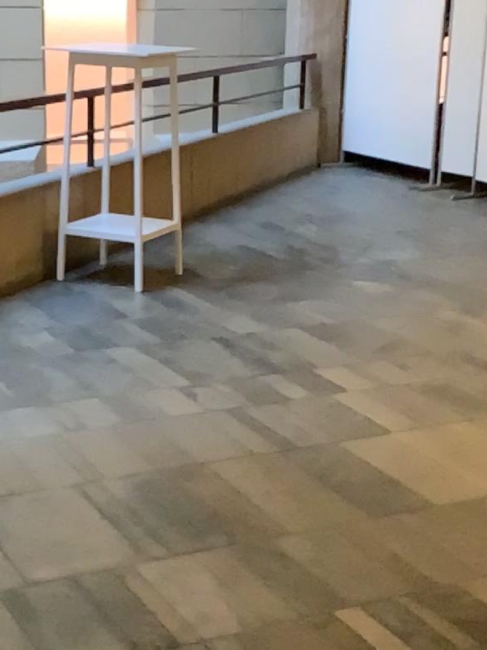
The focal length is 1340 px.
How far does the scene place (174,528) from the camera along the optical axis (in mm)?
3945

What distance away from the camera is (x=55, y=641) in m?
3.27

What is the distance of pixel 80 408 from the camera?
4.86 meters

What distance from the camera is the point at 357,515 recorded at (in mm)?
4086

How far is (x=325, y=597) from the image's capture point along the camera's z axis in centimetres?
356

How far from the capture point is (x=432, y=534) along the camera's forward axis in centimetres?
397
